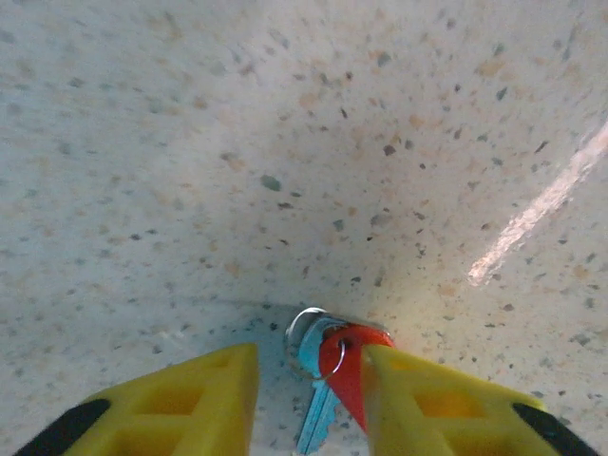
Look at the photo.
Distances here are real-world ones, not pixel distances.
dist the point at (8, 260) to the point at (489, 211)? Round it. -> about 0.13 m
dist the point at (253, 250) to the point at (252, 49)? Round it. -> about 0.05 m
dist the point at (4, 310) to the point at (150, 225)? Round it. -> about 0.06 m
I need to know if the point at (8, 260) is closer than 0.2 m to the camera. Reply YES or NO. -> YES
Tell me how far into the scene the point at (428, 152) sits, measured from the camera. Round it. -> about 0.09 m
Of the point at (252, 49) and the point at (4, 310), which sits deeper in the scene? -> the point at (4, 310)
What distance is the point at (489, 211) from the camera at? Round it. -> about 0.09 m
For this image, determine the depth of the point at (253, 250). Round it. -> about 0.10 m
